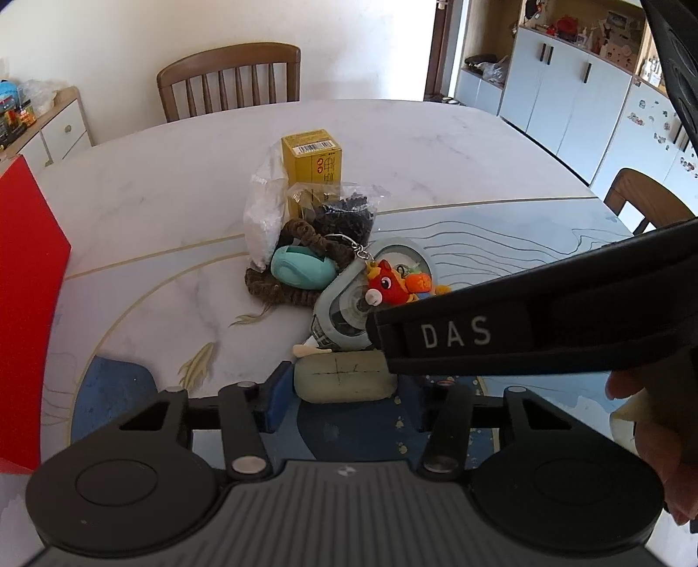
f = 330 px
Question: What's the additional depth of the spot at pixel x=467, y=57 compared with the spot at pixel x=203, y=62 (cm)? Return JSON.
Answer: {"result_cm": 148.4}

Question: What's the additional depth of the spot at pixel x=506, y=226 compared with the spot at pixel x=572, y=329 (cm)? Return JSON.
Answer: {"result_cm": 22.0}

Question: What's the additional depth of the spot at pixel x=189, y=79 compared with the spot at pixel x=400, y=109 (cm)? Return JSON.
Answer: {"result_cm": 34.4}

Question: depth of the spot at pixel x=133, y=191
(in cm) Return JSON.
Answer: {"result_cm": 27.9}

